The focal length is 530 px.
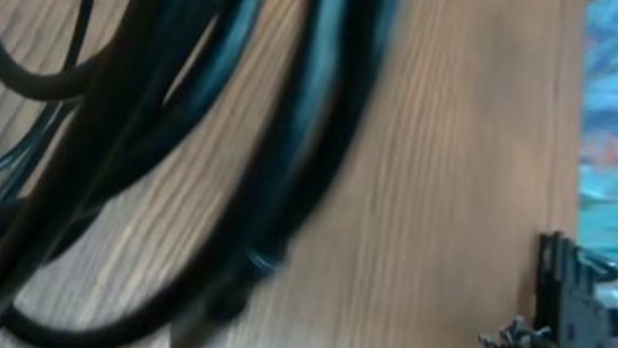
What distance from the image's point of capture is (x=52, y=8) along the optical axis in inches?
12.40

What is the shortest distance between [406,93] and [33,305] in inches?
13.97

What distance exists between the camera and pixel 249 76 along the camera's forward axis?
15.41 inches

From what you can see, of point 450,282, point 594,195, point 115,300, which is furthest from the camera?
point 594,195

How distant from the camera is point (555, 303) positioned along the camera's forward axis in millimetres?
495

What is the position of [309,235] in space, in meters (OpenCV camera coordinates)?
(-0.001, 0.044, 0.385)

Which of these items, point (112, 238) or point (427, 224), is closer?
point (112, 238)

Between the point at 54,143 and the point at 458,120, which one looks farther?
the point at 458,120

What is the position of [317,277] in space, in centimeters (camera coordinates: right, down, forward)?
(0.5, 7.3, 37.9)

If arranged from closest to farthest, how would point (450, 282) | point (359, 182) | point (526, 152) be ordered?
point (359, 182) < point (450, 282) < point (526, 152)

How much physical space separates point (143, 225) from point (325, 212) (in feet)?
0.464

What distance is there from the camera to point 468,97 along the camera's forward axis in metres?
0.543

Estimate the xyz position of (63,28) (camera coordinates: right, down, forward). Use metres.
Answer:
(-0.155, -0.092, 0.316)

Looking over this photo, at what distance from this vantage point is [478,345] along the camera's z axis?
0.453 meters

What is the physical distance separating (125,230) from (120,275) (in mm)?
27

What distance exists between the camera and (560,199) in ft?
1.923

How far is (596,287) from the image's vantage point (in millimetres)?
528

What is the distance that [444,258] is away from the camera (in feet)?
1.506

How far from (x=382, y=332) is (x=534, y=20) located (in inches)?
18.11

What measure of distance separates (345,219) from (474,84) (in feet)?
0.783

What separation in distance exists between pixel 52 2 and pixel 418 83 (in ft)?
1.066

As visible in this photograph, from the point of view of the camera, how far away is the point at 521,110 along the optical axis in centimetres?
59.2

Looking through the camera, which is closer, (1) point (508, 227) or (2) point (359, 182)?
(2) point (359, 182)
